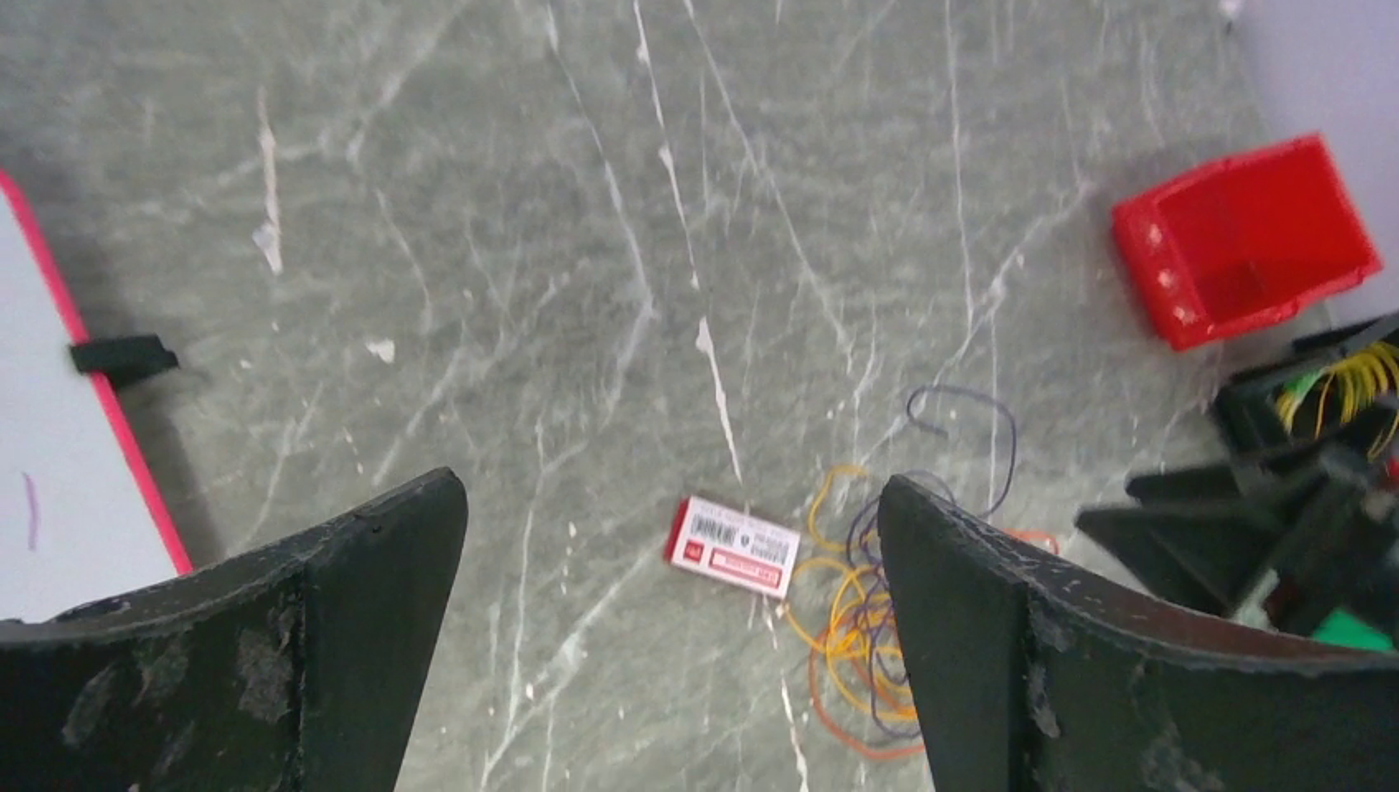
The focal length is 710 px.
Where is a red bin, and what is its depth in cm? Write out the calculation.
Position in the image: (1241, 238)
Endpoints: (1138, 291), (1346, 195)
Size in the image = √((1346 - 1138)² + (291 - 195)²) = 229 px
Physical size ≈ 18.3 cm
Distance from the camera = focal length × physical size / size in the image = 710 × 18.3 / 229 = 56.7 cm
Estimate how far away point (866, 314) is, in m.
0.472
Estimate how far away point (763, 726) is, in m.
0.391
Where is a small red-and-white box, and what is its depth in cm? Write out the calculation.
Position in the image: (726, 545)
Endpoints: (673, 527), (792, 567)
Size in the image = √((792 - 673)² + (567 - 527)²) = 126 px
Physical size ≈ 7.2 cm
Distance from the camera = focal length × physical size / size in the image = 710 × 7.2 / 126 = 40.6 cm
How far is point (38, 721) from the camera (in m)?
0.054
